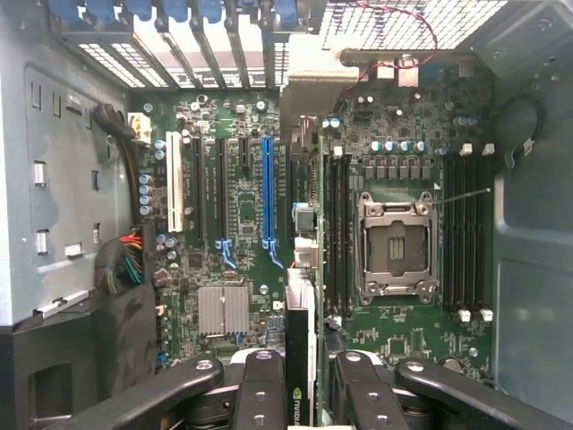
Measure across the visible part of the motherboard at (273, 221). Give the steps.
Physical span ~ 30.7 cm
Opposite edges: (153, 221), (491, 221)
Span in the image = 491 - 153 = 338 px
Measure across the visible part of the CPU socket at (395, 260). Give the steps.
Physical span ~ 8.4 cm
Opposite edges: (395, 202), (395, 295)
Span in the image = 295 - 202 = 93 px
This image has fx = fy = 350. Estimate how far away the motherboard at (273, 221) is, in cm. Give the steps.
Distance from the camera = focal length * physical span / span in the image = 350 * 30.7 / 338 = 31.8 cm
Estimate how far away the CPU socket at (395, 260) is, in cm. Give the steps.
Distance from the camera = focal length * physical span / span in the image = 350 * 8.4 / 93 = 31.6 cm
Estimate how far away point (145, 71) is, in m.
0.265
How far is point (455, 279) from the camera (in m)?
0.321
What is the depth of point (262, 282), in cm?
32.0
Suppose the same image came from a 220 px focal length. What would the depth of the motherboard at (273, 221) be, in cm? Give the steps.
Distance from the camera = focal length * physical span / span in the image = 220 * 30.7 / 338 = 20.0 cm
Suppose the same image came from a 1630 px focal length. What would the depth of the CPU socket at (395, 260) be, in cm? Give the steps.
Distance from the camera = focal length * physical span / span in the image = 1630 * 8.4 / 93 = 147.2 cm
